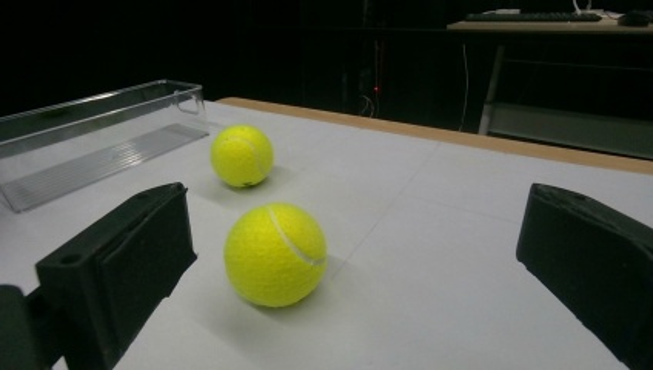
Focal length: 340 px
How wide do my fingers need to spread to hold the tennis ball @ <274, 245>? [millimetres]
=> The width across the tennis ball @ <274, 245> works out to 62 mm.
